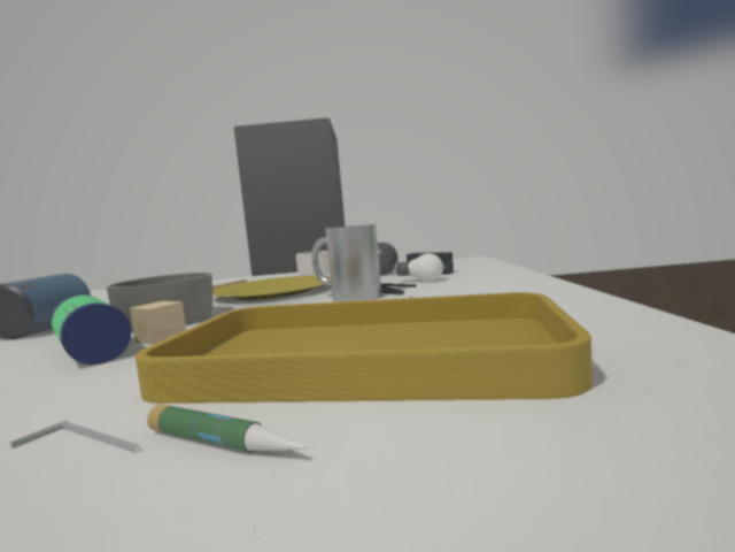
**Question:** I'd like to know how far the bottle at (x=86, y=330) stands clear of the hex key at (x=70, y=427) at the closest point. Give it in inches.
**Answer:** 5.7 inches

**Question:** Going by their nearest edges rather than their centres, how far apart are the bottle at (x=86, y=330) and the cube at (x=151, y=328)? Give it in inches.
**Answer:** 0.5 inches

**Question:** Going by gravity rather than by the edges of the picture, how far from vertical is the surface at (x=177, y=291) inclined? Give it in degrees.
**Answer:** 2°

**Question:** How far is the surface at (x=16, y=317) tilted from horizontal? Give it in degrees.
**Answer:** 90°

